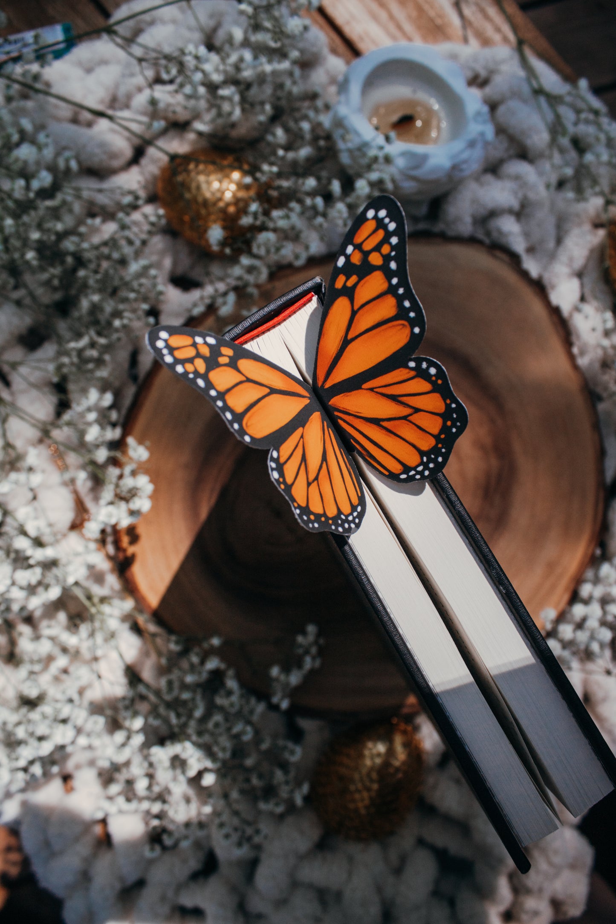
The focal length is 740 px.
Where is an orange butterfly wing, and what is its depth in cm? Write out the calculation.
Pixel: (383, 356)
Opposite edges: (358, 215), (406, 479)
Size in the image = sqrt((406 - 358)^2 + (479 - 215)^2) = 268 px
True size ≈ 8.6 cm
Distance from the camera = focal length * true size / size in the image = 740 * 8.6 / 268 = 23.7 cm
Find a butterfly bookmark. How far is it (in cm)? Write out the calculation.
Pixel: (342, 384)
Opposite edges: (278, 487), (403, 215)
Size in the image = sqrt((403 - 278)^2 + (487 - 215)^2) = 299 px
True size ≈ 9.7 cm
Distance from the camera = focal length * true size / size in the image = 740 * 9.7 / 299 = 24.0 cm
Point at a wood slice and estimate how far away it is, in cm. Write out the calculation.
Pixel: (296, 570)
Opposite edges: (148, 607), (577, 374)
Size in the image = sqrt((577 - 148)^2 + (607 - 374)^2) = 488 px
True size ≈ 22.5 cm
Distance from the camera = focal length * true size / size in the image = 740 * 22.5 / 488 = 34.1 cm
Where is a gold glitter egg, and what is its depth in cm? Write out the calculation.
Pixel: (368, 780)
Opposite edges: (331, 832), (408, 725)
Size in the image = sqrt((408 - 331)^2 + (832 - 725)^2) = 132 px
True size ≈ 6.0 cm
Distance from the camera = focal length * true size / size in the image = 740 * 6.0 / 132 = 33.6 cm
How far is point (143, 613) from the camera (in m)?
0.344
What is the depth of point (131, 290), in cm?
33.5
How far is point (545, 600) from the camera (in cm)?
34.6
